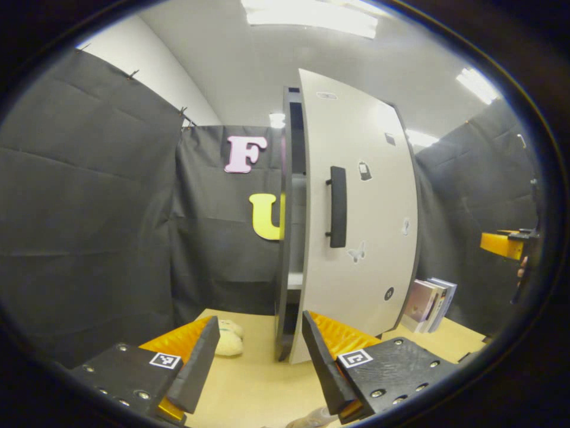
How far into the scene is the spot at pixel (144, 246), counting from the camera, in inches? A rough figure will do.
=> ~33 inches.
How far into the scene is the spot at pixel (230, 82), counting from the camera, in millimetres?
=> ~2106 millimetres.
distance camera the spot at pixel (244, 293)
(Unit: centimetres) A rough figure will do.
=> ~109 centimetres.
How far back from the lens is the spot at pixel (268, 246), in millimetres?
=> ~1189 millimetres.
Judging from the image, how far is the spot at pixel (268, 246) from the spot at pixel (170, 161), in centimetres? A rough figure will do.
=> ~97 centimetres.
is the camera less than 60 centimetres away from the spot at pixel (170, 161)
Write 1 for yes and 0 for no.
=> 0
